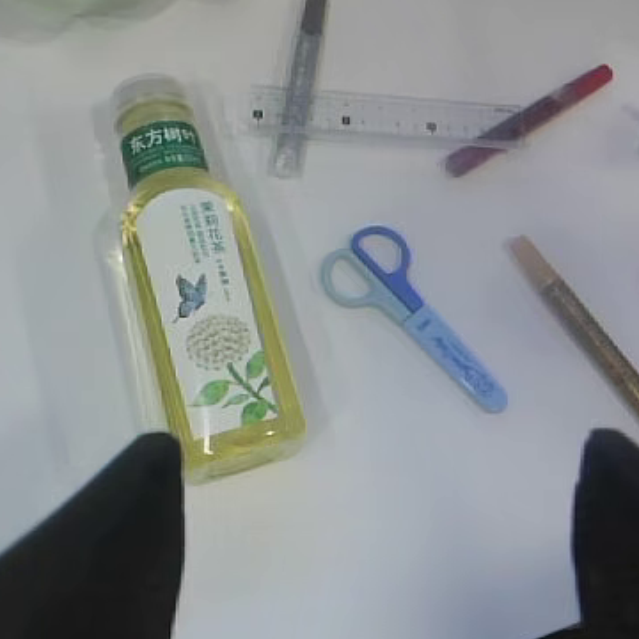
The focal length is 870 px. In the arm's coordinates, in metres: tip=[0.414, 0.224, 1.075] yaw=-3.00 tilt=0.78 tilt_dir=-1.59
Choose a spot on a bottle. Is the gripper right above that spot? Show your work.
Bottle: pixel (228, 389)
Spot straight below the gripper: (261, 588)
Error right in the picture ≈ -0.022 m
Error up in the picture ≈ 0.077 m
Picture right, in the arm's axes = (cos(yaw), sin(yaw)) = (cos(-3.00), sin(-3.00)) = (-0.990, -0.141)
Picture up, in the arm's axes = (-sin(yaw), cos(yaw)) = (0.141, -0.990)
Move = error right * picture right + error up * picture up = -0.022 * (-0.990, -0.141) + 0.077 * (0.141, -0.990) = (0.033, -0.073) m
Goal = tip + move = (0.414, 0.224) + (0.033, -0.073) = (0.447, 0.151) m
Distance to move = sqrt(0.033^2 + (-0.073)^2) = 0.080 m
Lined up (within 0.02 m)? 0.080 >= 0.02, so no
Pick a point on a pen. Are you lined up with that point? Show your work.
Pen: pixel (590, 336)
Spot straight below the gripper: (261, 588)
Error right in the picture ≈ 0.167 m
Error up in the picture ≈ 0.129 m
Picture right, in the arm's axes = (cos(yaw), sin(yaw)) = (cos(-3.00), sin(-3.00)) = (-0.990, -0.141)
Picture up, in the arm's axes = (-sin(yaw), cos(yaw)) = (0.141, -0.990)
Move = error right * picture right + error up * picture up = 0.167 * (-0.990, -0.141) + 0.129 * (0.141, -0.990) = (-0.147, -0.151) m
Goal = tip + move = (0.414, 0.224) + (-0.147, -0.151) = (0.267, 0.073) m
Distance to move = sqrt((-0.147)^2 + (-0.151)^2) = 0.211 m
Lined up (within 0.02 m)? 0.211 >= 0.02, so no
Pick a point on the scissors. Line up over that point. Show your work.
Scissors: pixel (389, 291)
Spot straight below the gripper: (261, 588)
Error right in the picture ≈ 0.059 m
Error up in the picture ≈ 0.148 m
Picture right, in the arm's axes = (cos(yaw), sin(yaw)) = (cos(-3.00), sin(-3.00)) = (-0.990, -0.141)
Picture up, in the arm's axes = (-sin(yaw), cos(yaw)) = (0.141, -0.990)
Move = error right * picture right + error up * picture up = 0.059 * (-0.990, -0.141) + 0.148 * (0.141, -0.990) = (-0.038, -0.155) m
Goal = tip + move = (0.414, 0.224) + (-0.038, -0.155) = (0.376, 0.069) m
Distance to move = sqrt((-0.038)^2 + (-0.155)^2) = 0.160 m
Lined up already (within 0.02 m)? 0.160 >= 0.02, so no
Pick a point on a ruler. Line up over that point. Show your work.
Ruler: pixel (338, 114)
Spot straight below the gripper: (261, 588)
Error right in the picture ≈ 0.029 m
Error up in the picture ≈ 0.258 m
Picture right, in the arm's axes = (cos(yaw), sin(yaw)) = (cos(-3.00), sin(-3.00)) = (-0.990, -0.141)
Picture up, in the arm's axes = (-sin(yaw), cos(yaw)) = (0.141, -0.990)
Move = error right * picture right + error up * picture up = 0.029 * (-0.990, -0.141) + 0.258 * (0.141, -0.990) = (0.008, -0.260) m
Goal = tip + move = (0.414, 0.224) + (0.008, -0.260) = (0.422, -0.036) m
Distance to move = sqrt(0.008^2 + (-0.260)^2) = 0.260 m
Lined up already (within 0.02 m)? 0.260 >= 0.02, so no
